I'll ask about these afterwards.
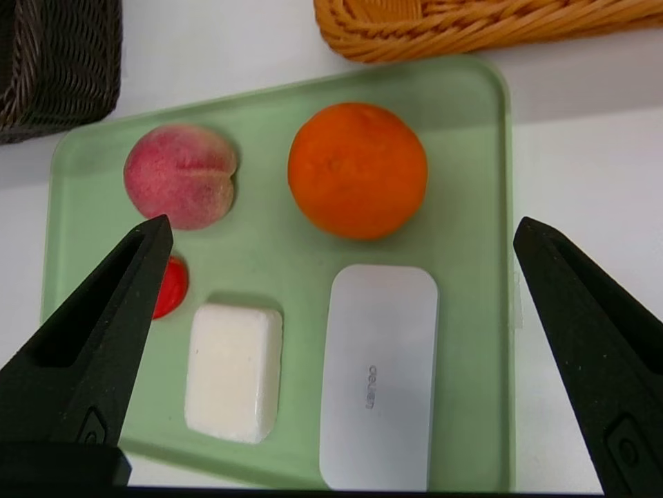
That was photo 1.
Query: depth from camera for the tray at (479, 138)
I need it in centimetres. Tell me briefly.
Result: 27.6cm from the camera.
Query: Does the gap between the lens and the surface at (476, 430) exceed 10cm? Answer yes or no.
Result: Yes.
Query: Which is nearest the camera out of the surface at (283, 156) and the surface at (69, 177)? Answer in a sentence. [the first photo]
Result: The surface at (283, 156) is closest.
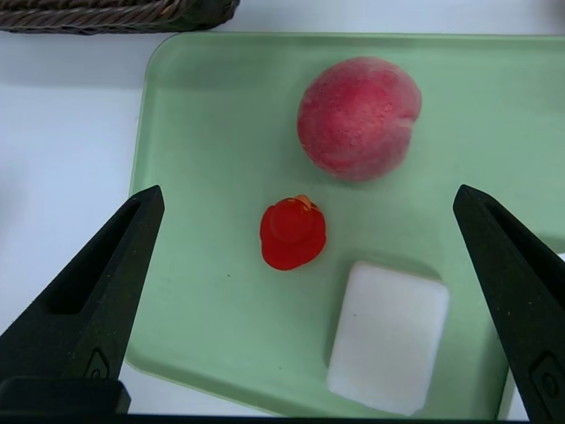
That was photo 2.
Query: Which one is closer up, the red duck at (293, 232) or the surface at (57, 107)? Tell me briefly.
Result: the red duck at (293, 232)
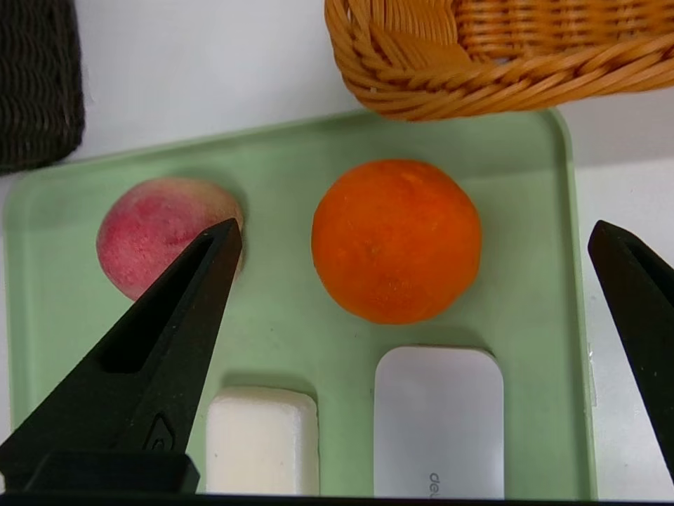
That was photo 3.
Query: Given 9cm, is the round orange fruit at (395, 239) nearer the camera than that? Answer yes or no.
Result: No.
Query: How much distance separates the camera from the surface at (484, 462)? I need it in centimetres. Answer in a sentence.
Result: It's 20.0cm away.
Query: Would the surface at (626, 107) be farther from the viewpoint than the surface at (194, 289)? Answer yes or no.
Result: Yes.
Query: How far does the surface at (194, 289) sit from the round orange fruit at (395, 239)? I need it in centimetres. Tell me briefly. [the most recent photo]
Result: Somewhere around 9.0cm.
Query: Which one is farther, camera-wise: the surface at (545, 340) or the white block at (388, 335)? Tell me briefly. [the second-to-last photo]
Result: Farther: the white block at (388, 335)
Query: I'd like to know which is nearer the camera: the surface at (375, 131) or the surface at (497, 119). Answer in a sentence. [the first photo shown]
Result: The surface at (375, 131) is closest.
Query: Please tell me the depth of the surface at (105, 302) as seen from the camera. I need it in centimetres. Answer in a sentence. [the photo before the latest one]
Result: Its depth is about 8.2cm.
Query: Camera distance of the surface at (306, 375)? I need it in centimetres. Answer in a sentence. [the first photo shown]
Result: That's 29.2cm.
